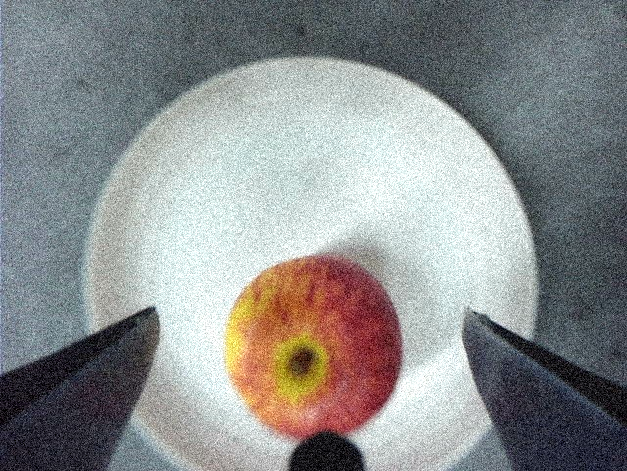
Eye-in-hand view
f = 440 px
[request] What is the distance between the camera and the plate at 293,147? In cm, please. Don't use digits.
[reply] Twenty-two centimetres.
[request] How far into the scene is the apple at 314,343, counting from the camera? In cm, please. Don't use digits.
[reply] Sixteen centimetres.
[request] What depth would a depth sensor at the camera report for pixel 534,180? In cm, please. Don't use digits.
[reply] Twenty-one centimetres.
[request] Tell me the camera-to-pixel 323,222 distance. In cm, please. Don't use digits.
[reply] Twenty-two centimetres.
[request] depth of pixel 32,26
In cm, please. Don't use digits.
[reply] Twenty-four centimetres.
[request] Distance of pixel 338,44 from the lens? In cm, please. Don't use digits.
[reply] Twenty-two centimetres.
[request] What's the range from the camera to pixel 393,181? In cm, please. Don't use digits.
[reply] Twenty-one centimetres.
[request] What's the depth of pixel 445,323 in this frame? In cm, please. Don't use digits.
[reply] Twenty-one centimetres.
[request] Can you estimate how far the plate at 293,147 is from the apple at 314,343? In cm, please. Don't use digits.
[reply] Ten centimetres.
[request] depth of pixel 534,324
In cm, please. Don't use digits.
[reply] Twenty-one centimetres.
